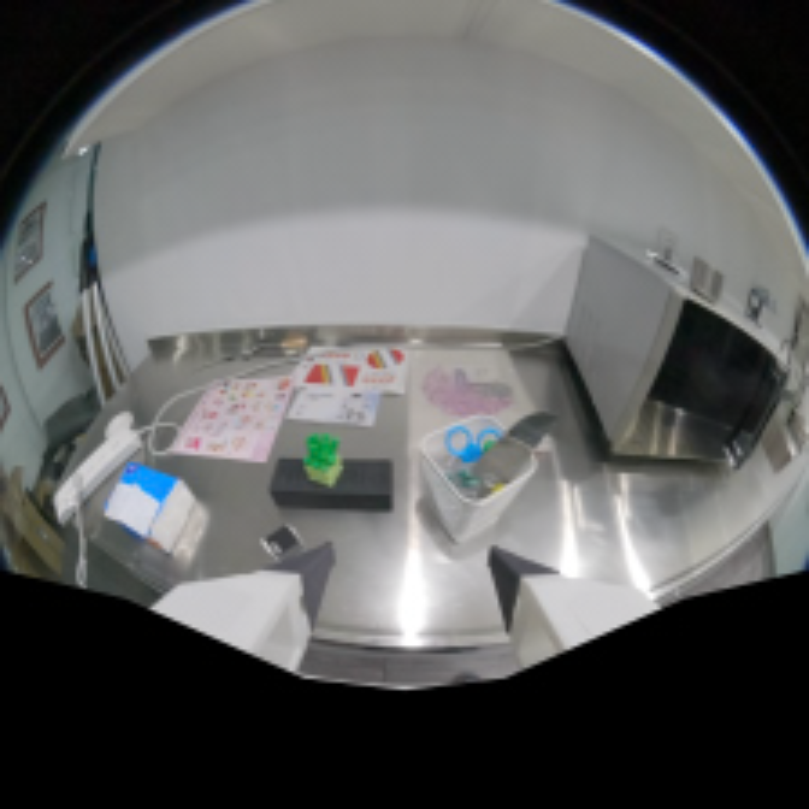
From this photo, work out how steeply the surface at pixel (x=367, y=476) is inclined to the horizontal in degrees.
about 2 degrees

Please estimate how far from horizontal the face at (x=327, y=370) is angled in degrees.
about 1 degree

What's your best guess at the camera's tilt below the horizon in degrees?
about 41 degrees

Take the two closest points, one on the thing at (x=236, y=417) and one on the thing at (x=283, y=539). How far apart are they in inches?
about 5.3 inches

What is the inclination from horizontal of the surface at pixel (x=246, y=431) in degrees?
about 1 degree

